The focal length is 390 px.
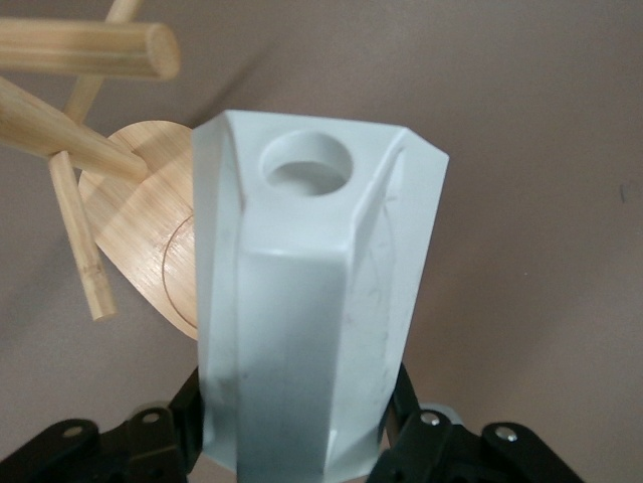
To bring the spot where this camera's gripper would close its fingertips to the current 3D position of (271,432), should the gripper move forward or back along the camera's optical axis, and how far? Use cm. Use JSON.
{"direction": "back", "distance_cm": 5.8}

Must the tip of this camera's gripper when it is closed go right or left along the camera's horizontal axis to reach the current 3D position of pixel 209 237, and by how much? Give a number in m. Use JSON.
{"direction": "left", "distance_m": 0.021}

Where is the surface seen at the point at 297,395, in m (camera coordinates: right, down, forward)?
(-0.007, 0.039, 0.102)

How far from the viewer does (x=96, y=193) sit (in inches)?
12.66

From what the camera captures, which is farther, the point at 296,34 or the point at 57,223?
the point at 296,34

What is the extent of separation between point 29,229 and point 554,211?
499 mm

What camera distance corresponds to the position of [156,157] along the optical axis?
0.326 metres

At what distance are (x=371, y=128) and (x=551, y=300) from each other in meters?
0.403

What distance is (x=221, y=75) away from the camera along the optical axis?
13.52 inches

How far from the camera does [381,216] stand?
9.8cm

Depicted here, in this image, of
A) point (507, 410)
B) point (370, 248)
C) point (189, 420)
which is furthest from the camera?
point (507, 410)

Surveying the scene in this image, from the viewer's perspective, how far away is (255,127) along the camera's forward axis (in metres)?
0.098

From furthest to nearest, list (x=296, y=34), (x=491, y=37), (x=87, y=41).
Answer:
(x=491, y=37), (x=296, y=34), (x=87, y=41)

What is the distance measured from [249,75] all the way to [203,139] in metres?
0.269

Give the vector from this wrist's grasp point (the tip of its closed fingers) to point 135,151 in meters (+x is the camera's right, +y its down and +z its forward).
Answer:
(-0.147, -0.141, 0.157)

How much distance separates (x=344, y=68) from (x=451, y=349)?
0.971 feet

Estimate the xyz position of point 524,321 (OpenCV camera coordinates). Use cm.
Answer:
(21.3, 8.0, 41.2)

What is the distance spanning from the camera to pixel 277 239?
8.5 cm

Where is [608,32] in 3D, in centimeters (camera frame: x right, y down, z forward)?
(30.1, -22.6, 41.1)

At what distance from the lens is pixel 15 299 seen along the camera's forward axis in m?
0.323

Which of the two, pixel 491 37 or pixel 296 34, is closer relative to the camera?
pixel 296 34

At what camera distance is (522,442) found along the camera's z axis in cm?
10.0

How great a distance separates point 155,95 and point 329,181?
300 mm

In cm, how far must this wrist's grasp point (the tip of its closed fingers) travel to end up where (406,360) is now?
25.0

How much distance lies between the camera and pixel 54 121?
0.173 meters

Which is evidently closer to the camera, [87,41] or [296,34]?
[87,41]

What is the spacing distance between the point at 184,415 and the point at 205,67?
0.310 meters
